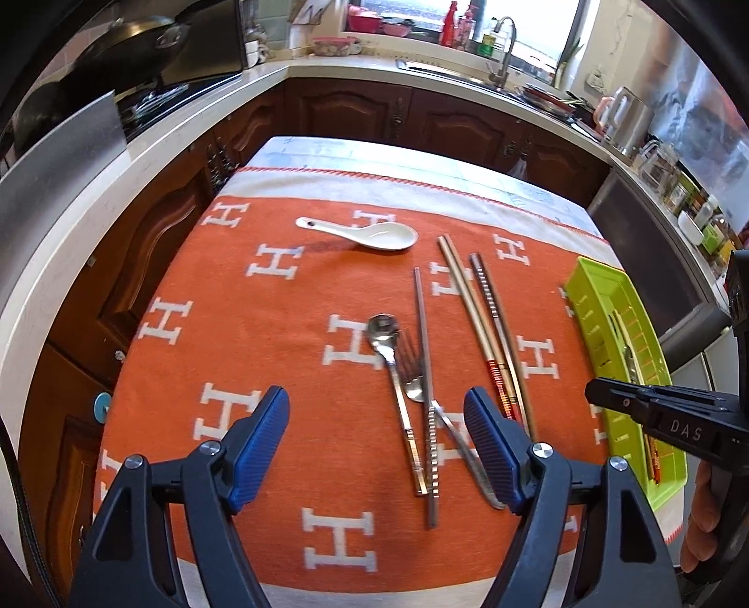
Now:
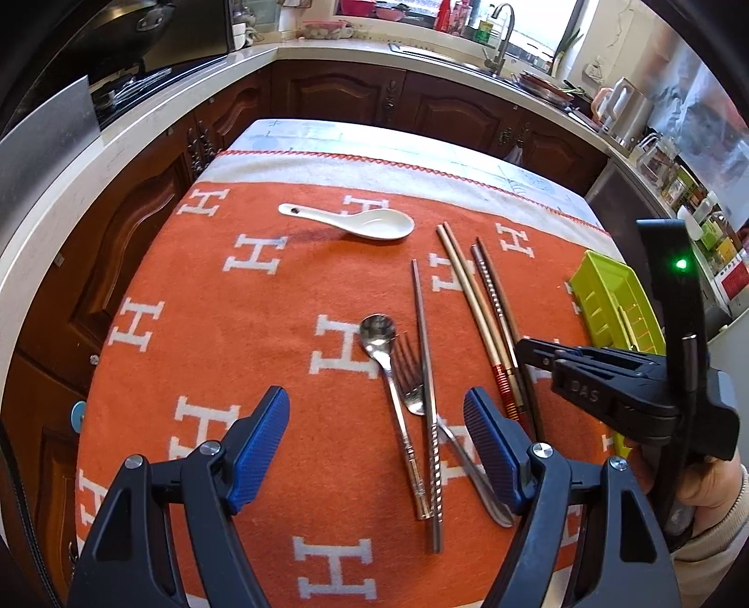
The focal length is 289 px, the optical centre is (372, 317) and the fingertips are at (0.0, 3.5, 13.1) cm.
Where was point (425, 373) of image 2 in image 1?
[425, 366]
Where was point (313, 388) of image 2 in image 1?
[325, 377]
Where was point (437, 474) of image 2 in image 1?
[433, 454]
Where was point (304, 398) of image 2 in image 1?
[317, 385]
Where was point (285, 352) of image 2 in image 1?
[301, 346]
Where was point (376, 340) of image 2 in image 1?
[381, 336]
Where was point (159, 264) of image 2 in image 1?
[186, 269]
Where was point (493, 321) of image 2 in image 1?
[488, 322]
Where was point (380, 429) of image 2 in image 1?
[383, 413]
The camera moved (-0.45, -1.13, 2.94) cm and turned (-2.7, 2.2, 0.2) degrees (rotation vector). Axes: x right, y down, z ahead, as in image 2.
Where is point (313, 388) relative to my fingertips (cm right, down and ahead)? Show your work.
Match in image 1: (325, 377)
Lens distortion: small
Corrected for the turn = (325, 377) rotated by (2.7, -2.2, -0.2) degrees = (314, 363)
Shift in y = 363 - 388 = -25 px
Pixels from centre = 363 - 317 = 46 px
Depth = (focal length · move down - pixels from centre · move ahead) / shift = (289 · (-1.13) - 46 · 2.94) / (-25) = (-326.57 - 135.24) / (-25) = -461.81 / (-25) = 18.5 cm
Right of the camera ≈ -4.0 cm
Down from the camera ≈ 4.7 cm
Offset = (right, down, depth) - fingertips = (-4.0, 4.7, 18.5) - (0.0, 3.5, 13.1) = (-4.0, 1.2, 5.4) cm
Between the fingers? no
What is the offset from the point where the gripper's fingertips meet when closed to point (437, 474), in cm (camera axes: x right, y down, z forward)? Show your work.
Match in image 1: (433, 454)
Lens distortion: too large to triangulate
Depth ≈ 15.5 cm
Right of the camera ≈ 3.9 cm
Down from the camera ≈ 9.6 cm
Offset = (right, down, depth) - fingertips = (3.9, 9.6, 15.5) - (0.0, 3.5, 13.1) = (3.9, 6.1, 2.4) cm
Between the fingers? no
